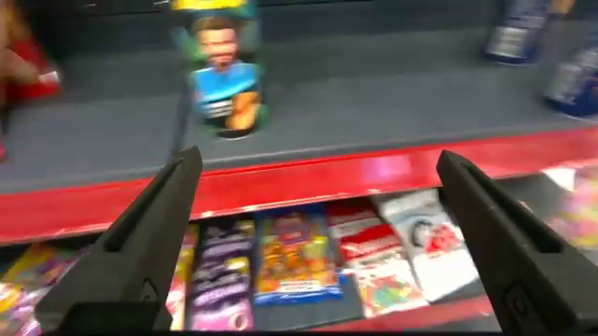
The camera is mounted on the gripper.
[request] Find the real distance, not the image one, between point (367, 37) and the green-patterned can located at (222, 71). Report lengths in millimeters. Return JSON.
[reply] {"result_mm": 326}
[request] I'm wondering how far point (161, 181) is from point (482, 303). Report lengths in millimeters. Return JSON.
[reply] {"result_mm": 697}
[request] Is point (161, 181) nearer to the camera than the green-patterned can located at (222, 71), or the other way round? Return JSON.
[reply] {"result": "point (161, 181)"}
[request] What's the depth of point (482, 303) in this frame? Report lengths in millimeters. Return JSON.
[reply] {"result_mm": 605}
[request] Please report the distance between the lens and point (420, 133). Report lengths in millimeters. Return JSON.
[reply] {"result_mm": 288}
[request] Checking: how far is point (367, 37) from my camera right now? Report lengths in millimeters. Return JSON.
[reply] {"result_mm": 486}
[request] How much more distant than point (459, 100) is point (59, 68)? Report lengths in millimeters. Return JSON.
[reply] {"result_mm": 75}
